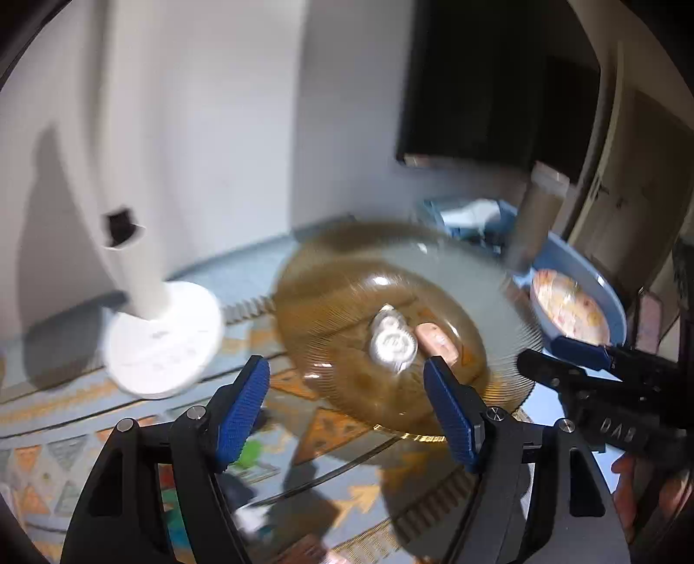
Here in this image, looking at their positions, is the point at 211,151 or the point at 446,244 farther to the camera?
the point at 446,244

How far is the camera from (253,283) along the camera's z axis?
1.092 ft

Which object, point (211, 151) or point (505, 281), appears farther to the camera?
point (505, 281)

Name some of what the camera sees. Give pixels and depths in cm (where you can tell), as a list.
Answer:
- tall grey flask [536,213]: 33.5 cm
- amber ribbed glass bowl [512,330]
- pink floral plate [568,308]: 34.8 cm

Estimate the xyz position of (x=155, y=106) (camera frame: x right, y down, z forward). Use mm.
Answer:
(-197, -193, 175)

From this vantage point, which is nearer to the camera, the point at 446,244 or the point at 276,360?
the point at 276,360

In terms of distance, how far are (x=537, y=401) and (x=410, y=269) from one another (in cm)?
24.9

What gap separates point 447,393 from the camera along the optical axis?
8.7 centimetres

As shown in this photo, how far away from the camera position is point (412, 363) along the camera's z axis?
0.860 feet

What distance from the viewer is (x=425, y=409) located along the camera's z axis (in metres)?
0.225

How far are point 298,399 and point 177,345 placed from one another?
0.137m

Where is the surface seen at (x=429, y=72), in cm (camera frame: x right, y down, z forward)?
(9.0, -22.9, 20.0)

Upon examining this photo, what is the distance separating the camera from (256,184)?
30.7cm

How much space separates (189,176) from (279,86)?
0.148m

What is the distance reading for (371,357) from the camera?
26.5 centimetres

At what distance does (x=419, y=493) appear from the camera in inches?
6.61

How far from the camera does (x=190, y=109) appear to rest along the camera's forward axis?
0.201 m

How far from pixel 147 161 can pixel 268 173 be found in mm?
156
